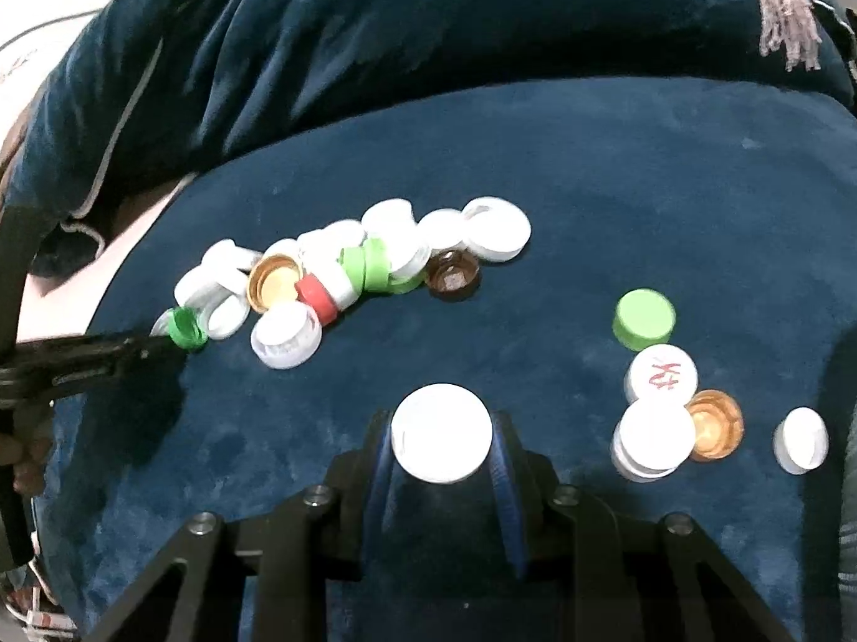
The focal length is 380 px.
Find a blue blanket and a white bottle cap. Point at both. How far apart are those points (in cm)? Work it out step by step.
Blue blanket: at (748, 201), depth ≈ 20.4 cm
White bottle cap: at (440, 429), depth ≈ 11.4 cm
Difference in the image plane ≈ 26.6 cm
Depth difference = 20.4 - 11.4 = 9.0 cm
Distance = √(difference in the image plane² + depth difference²) = √(26.6² + 9.0²) = 28.1 cm
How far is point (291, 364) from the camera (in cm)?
19.3
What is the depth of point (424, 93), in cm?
35.2
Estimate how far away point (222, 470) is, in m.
0.18
